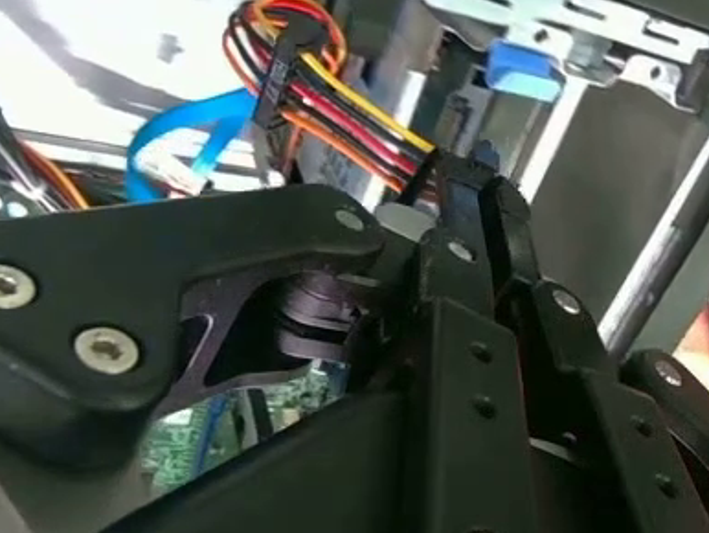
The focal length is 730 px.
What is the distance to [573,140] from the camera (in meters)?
0.27

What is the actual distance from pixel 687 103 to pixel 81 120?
241 millimetres

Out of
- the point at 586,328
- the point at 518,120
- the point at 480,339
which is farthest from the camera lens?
the point at 518,120

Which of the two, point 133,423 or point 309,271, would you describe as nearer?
point 133,423

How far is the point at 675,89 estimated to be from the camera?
0.589 feet

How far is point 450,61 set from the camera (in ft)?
0.56

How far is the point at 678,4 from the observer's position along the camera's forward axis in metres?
0.15

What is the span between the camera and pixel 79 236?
0.273 feet

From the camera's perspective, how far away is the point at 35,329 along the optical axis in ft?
0.23

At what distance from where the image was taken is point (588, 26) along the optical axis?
15.3cm

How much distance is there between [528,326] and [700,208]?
0.337 feet

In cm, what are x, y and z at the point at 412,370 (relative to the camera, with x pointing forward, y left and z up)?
(8.9, -0.7, -1.3)

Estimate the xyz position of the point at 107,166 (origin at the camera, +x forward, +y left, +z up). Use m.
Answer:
(0.324, 0.106, 0.044)

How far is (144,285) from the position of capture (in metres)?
0.08

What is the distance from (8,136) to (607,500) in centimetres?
21.5

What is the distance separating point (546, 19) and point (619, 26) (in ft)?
0.06

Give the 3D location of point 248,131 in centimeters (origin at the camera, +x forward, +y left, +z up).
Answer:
(32.6, 4.6, 6.0)

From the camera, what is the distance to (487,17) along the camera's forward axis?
14.7 cm

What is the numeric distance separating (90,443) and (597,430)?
0.190 feet

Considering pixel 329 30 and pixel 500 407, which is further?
pixel 329 30

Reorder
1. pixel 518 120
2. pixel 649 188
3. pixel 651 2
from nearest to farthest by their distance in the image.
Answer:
pixel 651 2 < pixel 518 120 < pixel 649 188

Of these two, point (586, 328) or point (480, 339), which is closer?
point (480, 339)
